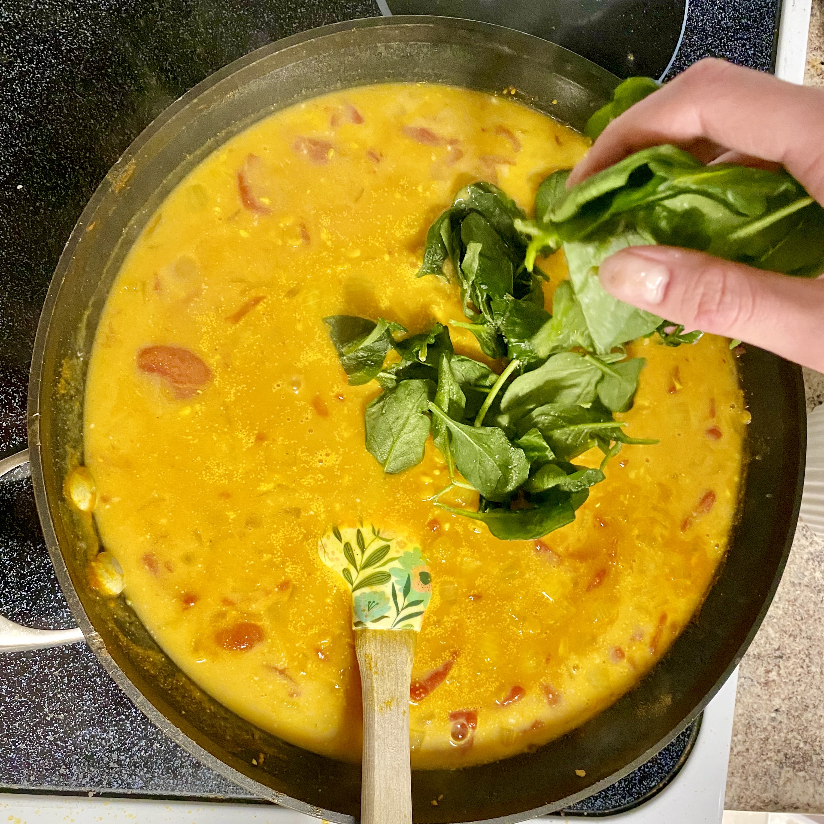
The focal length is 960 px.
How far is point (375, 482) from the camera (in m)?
0.38
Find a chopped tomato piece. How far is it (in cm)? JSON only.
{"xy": [175, 368], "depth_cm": 37.0}
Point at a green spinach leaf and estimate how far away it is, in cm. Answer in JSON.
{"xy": [526, 517], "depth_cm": 34.8}
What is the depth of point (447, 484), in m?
0.38
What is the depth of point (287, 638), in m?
0.38
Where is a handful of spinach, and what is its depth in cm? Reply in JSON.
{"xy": [485, 403], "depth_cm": 35.6}
